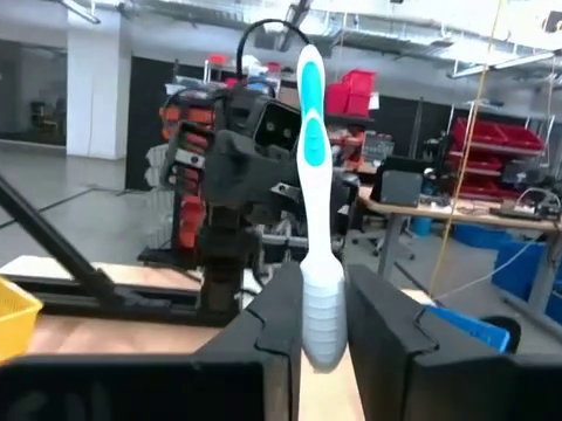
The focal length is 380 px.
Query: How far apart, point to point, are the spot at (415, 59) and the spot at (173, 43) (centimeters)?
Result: About 304.2 cm
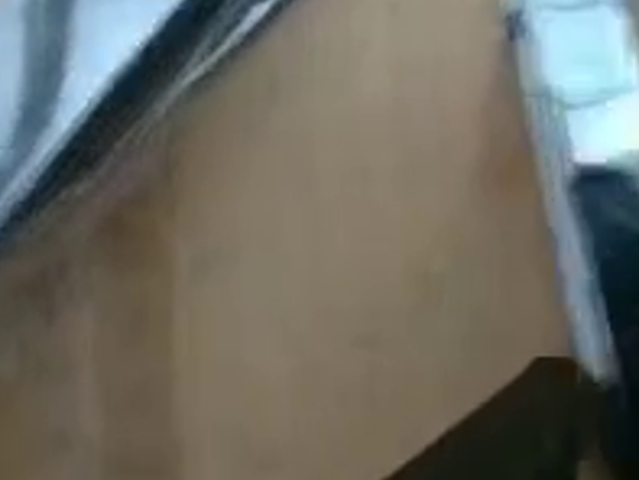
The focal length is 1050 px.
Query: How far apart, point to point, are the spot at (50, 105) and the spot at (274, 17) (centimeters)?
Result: About 1.9 cm
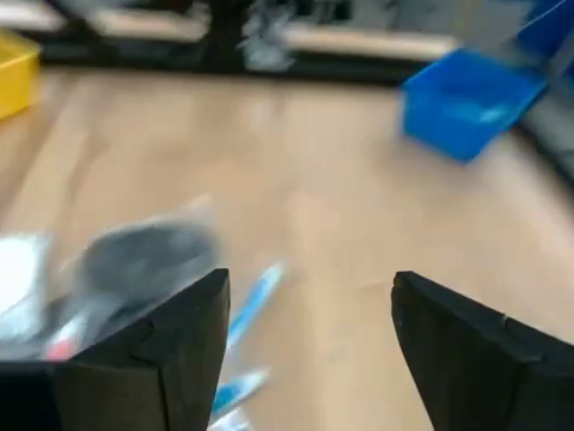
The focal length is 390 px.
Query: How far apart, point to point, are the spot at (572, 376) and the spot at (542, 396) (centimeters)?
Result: About 0.6 cm
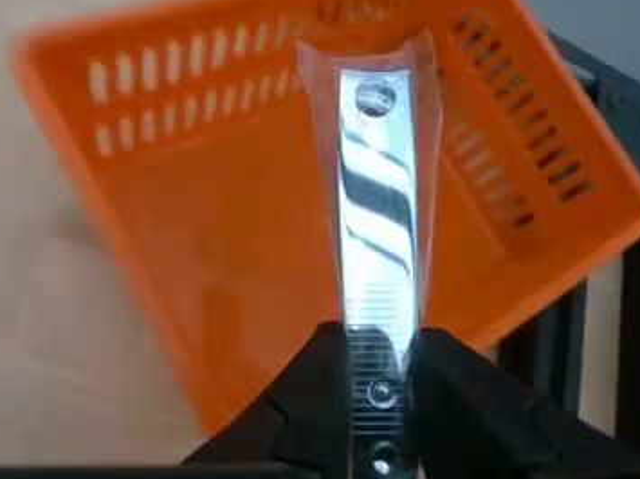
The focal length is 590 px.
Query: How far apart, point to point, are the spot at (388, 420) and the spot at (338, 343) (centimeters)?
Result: About 1.5 cm
